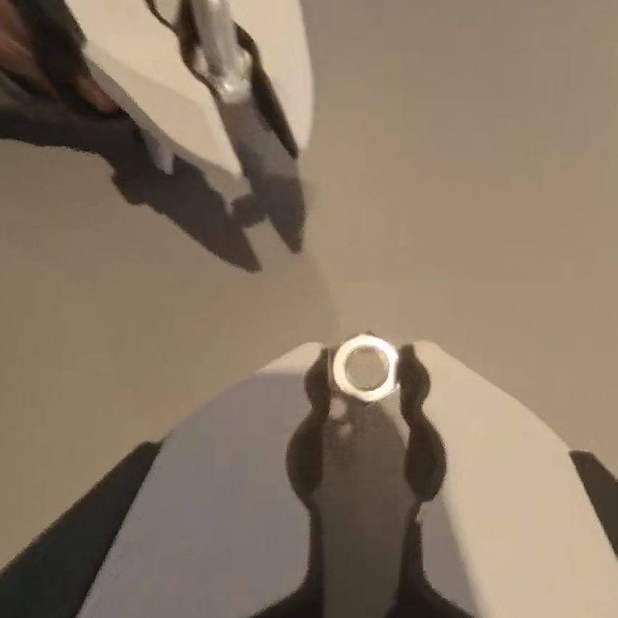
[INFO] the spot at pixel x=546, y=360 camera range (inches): 9.9
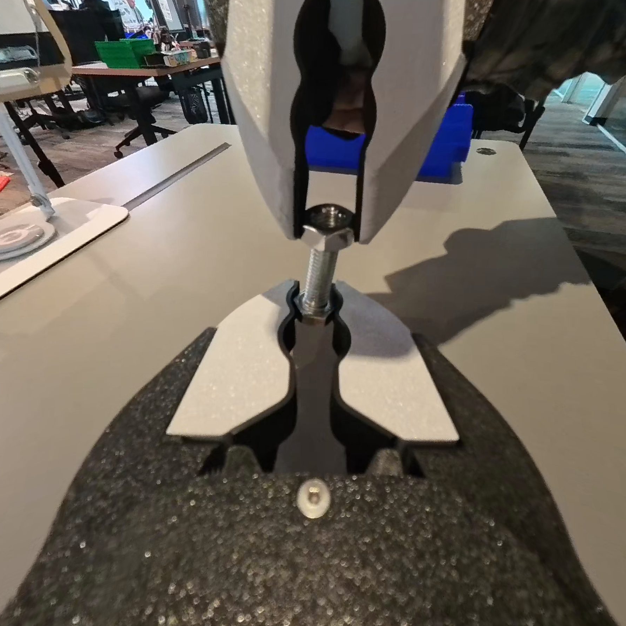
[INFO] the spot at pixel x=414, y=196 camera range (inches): 16.3
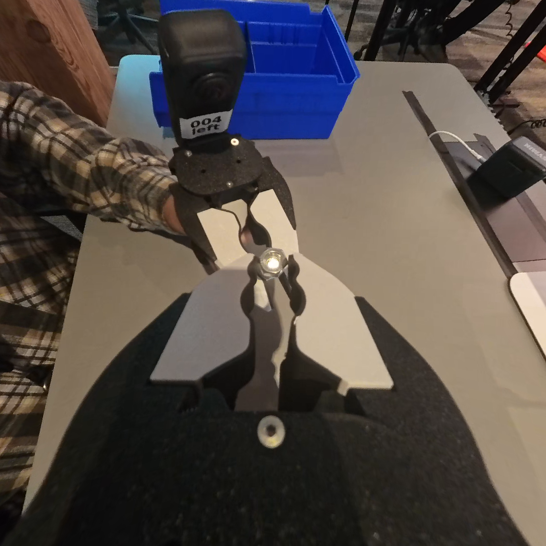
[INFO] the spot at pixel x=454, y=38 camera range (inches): 68.1
